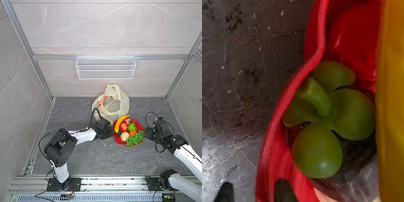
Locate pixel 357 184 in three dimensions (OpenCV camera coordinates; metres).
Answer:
(0.020, 0.030, 0.102)

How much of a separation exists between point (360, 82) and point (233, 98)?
0.211ft

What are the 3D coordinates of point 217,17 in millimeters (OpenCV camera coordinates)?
(-42, -39, 103)

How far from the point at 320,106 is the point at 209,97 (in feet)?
0.185

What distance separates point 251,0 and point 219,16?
21 millimetres

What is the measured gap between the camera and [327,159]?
94 mm

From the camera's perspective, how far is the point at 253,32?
0.394 ft

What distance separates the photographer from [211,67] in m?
0.107

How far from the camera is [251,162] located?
0.141 meters

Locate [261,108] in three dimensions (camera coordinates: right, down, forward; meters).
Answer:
(-0.026, 0.003, 0.137)

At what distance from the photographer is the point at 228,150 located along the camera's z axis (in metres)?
0.127

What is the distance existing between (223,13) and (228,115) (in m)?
0.051

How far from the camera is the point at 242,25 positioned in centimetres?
11.4

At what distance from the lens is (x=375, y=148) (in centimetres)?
10.1

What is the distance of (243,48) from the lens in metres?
0.118

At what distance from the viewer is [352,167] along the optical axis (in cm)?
10.0

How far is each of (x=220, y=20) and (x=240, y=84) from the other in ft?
0.113
